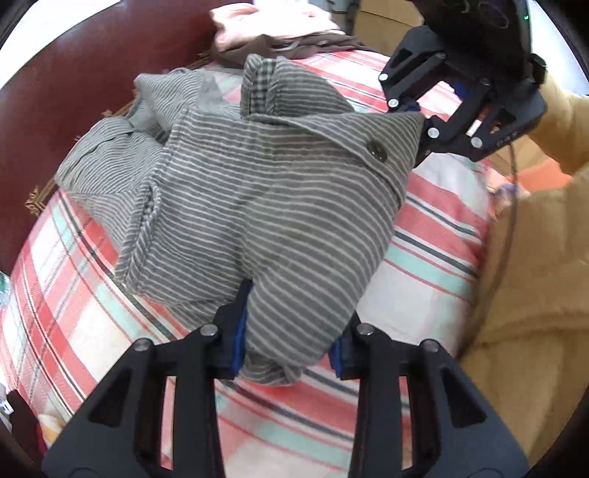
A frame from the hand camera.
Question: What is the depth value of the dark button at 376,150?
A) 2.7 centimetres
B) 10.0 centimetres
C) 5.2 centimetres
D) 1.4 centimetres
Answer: B

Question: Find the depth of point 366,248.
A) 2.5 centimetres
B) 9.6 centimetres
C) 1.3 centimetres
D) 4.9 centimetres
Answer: B

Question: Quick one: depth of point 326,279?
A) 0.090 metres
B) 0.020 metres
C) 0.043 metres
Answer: A

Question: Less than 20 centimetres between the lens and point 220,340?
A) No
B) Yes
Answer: B

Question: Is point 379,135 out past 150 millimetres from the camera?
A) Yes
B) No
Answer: B

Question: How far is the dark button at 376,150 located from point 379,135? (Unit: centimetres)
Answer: 1.0 centimetres

